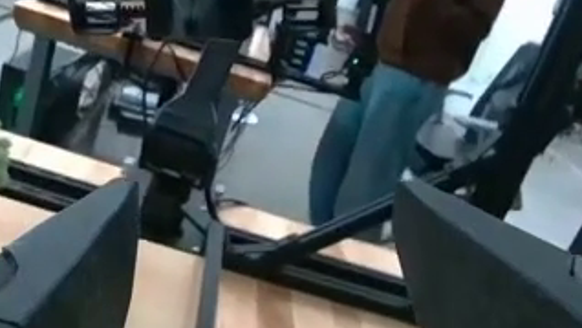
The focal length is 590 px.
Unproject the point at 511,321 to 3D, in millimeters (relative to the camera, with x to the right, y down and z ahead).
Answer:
(26, 19, 77)

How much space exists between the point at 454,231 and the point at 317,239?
2.130ft

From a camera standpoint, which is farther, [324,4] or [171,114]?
[171,114]

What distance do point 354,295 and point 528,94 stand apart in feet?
1.02

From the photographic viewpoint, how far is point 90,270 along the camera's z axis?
0.247ft

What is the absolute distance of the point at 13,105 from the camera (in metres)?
2.06

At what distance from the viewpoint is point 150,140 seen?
0.67 m

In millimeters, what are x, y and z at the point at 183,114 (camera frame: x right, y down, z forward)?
(-123, -56, 665)

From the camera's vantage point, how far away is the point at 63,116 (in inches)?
85.31

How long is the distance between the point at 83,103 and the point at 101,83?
6.20 inches

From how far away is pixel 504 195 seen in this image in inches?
28.05

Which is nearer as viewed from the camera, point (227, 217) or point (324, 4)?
point (324, 4)

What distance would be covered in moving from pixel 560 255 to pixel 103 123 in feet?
9.02

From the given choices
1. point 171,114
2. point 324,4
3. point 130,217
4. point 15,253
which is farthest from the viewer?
point 171,114

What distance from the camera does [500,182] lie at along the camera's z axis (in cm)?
70.7

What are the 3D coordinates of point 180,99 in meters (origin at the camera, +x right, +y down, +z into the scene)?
(-0.128, -0.073, 0.669)

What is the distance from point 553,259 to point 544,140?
2.148ft

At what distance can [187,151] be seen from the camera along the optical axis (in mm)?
673

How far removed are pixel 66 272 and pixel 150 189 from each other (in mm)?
649

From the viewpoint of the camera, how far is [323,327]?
69.3 cm

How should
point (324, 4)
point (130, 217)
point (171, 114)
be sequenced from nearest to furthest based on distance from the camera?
point (130, 217) → point (324, 4) → point (171, 114)

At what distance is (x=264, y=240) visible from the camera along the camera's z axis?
0.76 meters

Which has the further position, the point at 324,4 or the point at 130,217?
the point at 324,4
